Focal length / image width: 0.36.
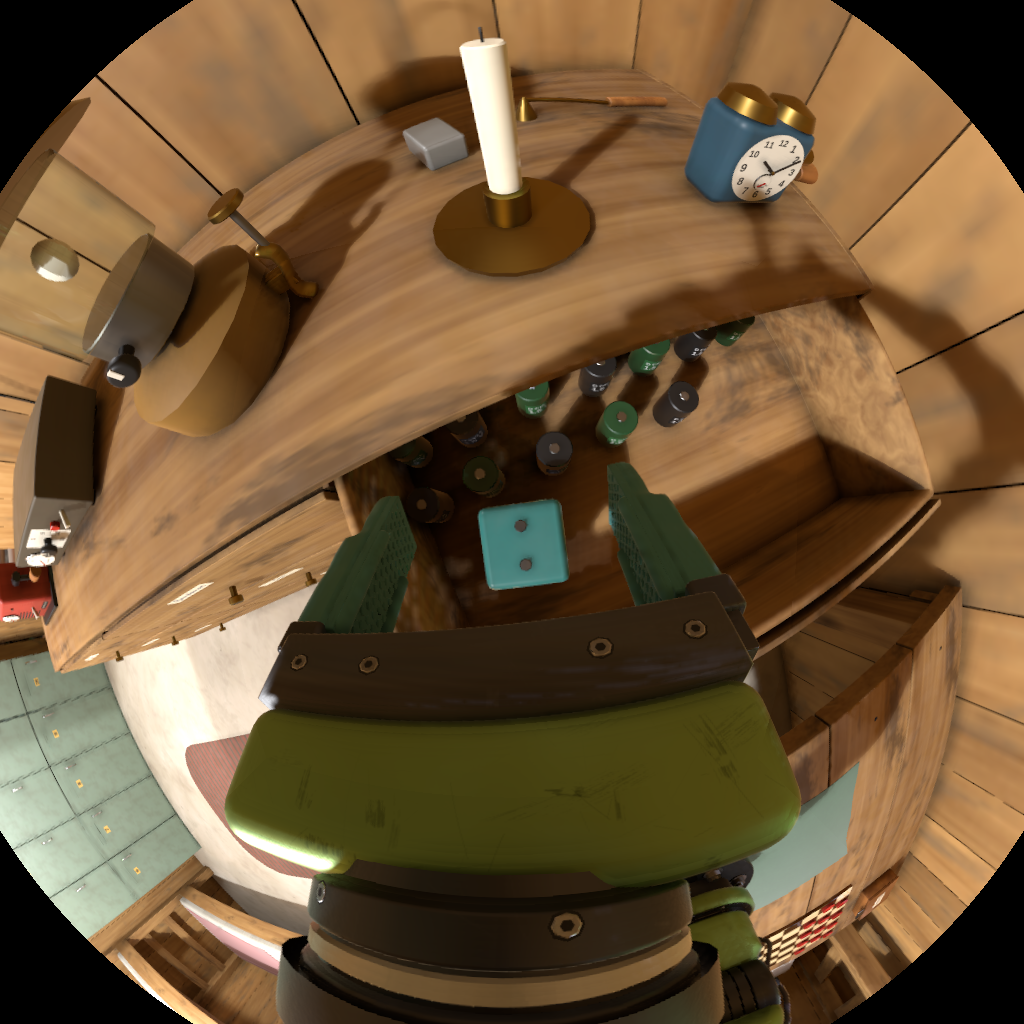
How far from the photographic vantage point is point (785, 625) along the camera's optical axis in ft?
0.68

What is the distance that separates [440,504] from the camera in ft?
1.09

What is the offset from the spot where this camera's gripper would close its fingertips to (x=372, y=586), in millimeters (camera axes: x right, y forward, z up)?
(-44, -40, -27)

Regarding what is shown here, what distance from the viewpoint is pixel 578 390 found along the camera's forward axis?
1.243 ft

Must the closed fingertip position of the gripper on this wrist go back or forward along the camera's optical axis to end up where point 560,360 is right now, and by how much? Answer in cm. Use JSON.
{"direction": "forward", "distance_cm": 5.1}

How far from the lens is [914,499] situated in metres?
0.20

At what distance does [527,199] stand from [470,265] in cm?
6.2

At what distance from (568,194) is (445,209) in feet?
0.31

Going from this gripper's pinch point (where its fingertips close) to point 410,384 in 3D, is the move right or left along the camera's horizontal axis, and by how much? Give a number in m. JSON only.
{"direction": "left", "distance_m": 0.061}

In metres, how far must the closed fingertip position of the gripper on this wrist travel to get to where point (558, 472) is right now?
0.21

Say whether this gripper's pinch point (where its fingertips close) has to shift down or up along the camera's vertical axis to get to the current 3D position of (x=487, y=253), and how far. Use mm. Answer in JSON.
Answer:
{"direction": "up", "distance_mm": 172}

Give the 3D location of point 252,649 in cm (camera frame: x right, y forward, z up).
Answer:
(-103.2, 111.7, -54.7)

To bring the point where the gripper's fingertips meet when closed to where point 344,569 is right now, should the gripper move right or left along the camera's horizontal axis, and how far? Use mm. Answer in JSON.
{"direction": "left", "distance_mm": 51}

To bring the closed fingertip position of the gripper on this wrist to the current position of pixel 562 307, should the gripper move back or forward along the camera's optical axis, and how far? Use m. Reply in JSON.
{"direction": "forward", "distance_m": 0.052}

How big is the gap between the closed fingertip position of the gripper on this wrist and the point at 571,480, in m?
0.23

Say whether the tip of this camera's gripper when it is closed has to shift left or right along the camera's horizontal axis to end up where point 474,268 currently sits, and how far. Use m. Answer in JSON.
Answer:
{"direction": "left", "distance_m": 0.022}

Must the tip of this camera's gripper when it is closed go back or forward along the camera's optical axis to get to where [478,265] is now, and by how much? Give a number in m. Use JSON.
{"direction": "forward", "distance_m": 0.050}

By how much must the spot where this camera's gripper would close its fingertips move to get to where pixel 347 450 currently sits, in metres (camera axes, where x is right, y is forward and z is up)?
(-0.103, 0.061, 0.038)

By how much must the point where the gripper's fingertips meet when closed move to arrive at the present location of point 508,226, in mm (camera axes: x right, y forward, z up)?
(0, 44, 196)

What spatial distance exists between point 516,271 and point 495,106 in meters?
0.11
